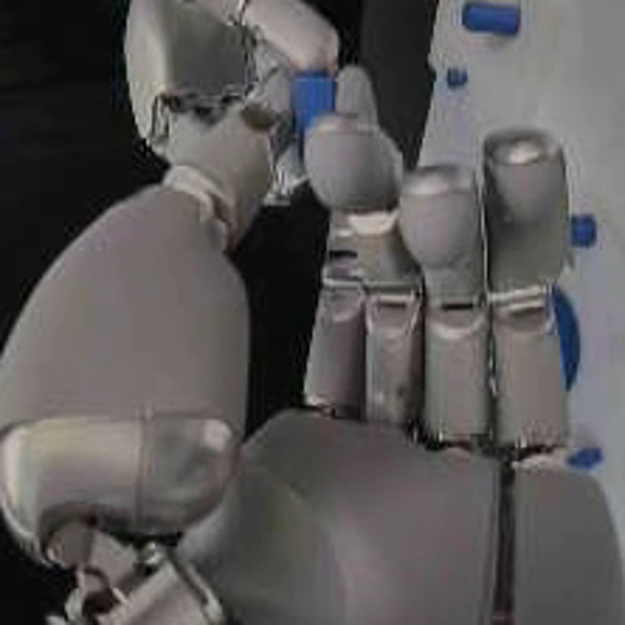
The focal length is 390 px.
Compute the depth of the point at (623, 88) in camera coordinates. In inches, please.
5.2
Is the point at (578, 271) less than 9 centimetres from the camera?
no
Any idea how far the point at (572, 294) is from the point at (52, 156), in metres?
1.401
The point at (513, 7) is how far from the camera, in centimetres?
18.3
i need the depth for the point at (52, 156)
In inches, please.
41.9
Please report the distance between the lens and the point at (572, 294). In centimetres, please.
19.5
